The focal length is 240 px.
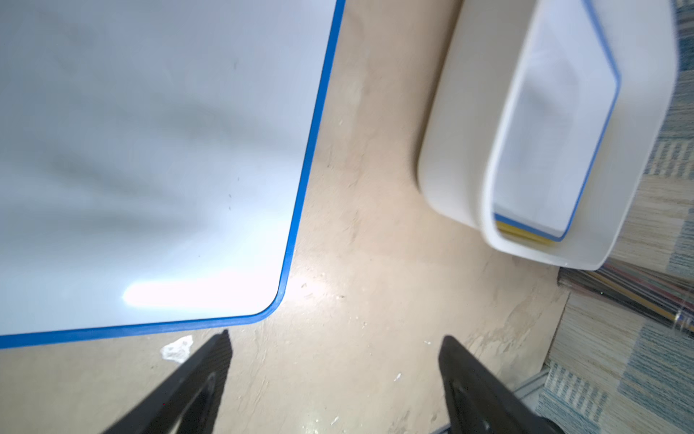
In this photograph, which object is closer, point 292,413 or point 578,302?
point 292,413

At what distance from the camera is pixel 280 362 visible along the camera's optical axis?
0.18 metres

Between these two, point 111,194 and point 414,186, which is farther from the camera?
point 414,186

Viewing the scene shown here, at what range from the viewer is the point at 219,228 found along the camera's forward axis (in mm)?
143

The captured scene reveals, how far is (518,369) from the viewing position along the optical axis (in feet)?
1.51

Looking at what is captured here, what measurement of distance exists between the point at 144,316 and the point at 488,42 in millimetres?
254

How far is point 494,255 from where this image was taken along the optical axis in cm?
31.5

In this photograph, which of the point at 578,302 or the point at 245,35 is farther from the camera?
the point at 578,302

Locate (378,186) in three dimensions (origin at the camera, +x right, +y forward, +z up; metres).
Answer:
(0.034, 0.196, 0.018)

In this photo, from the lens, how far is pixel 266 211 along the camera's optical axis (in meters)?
0.15

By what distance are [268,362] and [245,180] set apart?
127mm

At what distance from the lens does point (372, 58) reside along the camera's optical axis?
167 millimetres

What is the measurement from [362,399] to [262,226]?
0.20 m

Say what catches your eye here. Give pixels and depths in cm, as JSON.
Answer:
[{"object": "storage box", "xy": [458, 143], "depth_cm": 16.4}, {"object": "blue-edged whiteboard", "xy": [150, 169], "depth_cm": 12.1}]

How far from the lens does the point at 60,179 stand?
0.11 meters

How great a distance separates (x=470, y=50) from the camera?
0.549 feet

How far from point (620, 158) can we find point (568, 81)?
154mm

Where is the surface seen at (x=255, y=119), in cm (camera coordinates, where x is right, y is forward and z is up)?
(-4.6, 14.0, 4.9)
